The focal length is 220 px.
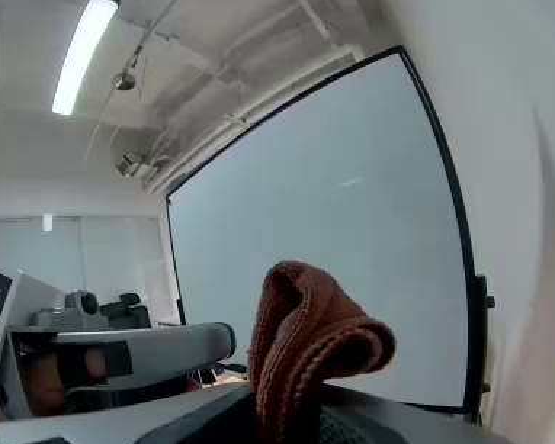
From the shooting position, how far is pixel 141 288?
2777 millimetres

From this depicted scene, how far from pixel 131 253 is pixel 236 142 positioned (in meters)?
2.893

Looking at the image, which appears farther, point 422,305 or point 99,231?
point 99,231

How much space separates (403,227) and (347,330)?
46.8cm

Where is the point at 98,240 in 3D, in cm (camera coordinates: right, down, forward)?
(-244.2, 13.5, 252.0)

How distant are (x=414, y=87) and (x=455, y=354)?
0.626 metres

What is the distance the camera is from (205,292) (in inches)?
36.41

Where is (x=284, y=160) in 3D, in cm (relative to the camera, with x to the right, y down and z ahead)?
(2.0, -19.1, 68.7)

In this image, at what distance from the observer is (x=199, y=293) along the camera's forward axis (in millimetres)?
956

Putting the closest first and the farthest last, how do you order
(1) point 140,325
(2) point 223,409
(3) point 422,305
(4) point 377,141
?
1. (2) point 223,409
2. (3) point 422,305
3. (4) point 377,141
4. (1) point 140,325

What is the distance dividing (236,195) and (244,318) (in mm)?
465

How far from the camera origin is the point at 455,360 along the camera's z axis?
0.345m

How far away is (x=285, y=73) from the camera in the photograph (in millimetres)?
2437

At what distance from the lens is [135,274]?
109.44 inches

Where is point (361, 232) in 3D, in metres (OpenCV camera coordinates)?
(0.206, 0.022, 0.527)

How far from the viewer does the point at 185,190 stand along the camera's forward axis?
1.056 meters

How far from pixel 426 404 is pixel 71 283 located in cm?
342.9

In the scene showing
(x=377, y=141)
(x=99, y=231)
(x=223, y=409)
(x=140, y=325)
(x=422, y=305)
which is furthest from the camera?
(x=99, y=231)

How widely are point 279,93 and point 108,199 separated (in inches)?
105.86

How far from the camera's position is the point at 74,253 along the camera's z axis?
2223mm

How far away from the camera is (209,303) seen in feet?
2.974

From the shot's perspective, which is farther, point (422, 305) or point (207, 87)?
point (207, 87)
